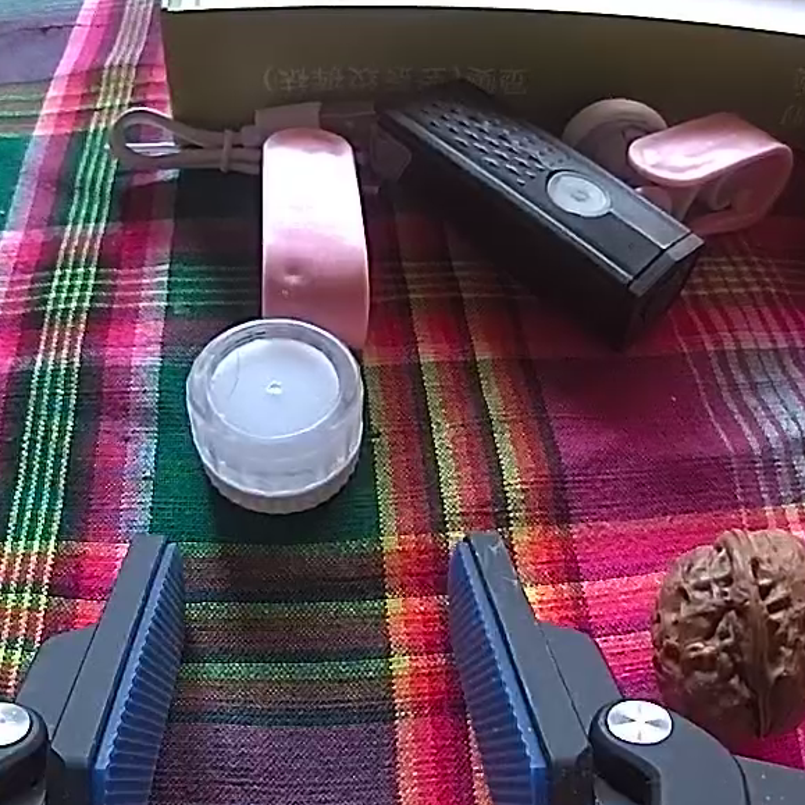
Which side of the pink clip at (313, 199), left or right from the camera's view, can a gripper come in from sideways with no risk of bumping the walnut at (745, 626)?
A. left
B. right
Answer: A.
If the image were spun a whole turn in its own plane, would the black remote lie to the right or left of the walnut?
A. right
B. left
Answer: B.
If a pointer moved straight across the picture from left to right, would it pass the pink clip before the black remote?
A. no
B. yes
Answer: B.
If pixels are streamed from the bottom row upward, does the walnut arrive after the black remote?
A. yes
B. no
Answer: B.
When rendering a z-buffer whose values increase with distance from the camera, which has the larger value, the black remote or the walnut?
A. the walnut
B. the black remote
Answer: B.
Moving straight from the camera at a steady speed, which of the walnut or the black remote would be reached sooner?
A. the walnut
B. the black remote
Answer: A.
